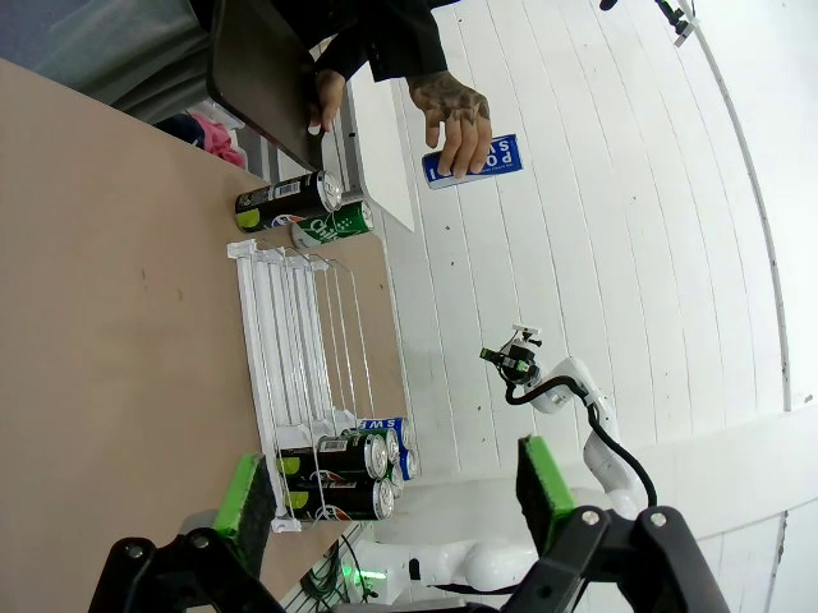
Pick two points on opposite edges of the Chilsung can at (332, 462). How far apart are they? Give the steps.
True span ≈ 5.5 cm
Edge pixels: (331, 437), (333, 481)
Span in the image = √((333 − 331)² + (481 − 437)²) = 44 px
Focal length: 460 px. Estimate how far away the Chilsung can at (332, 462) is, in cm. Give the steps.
Depth = focal length × true span ÷ span in the image = 460 × 5.5 ÷ 44 = 57.5 cm
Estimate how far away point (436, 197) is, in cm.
218.4
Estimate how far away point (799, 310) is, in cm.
170.0
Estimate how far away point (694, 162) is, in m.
1.89
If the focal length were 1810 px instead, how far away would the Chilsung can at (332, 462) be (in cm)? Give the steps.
Depth = focal length × true span ÷ span in the image = 1810 × 5.5 ÷ 44 = 226.2 cm
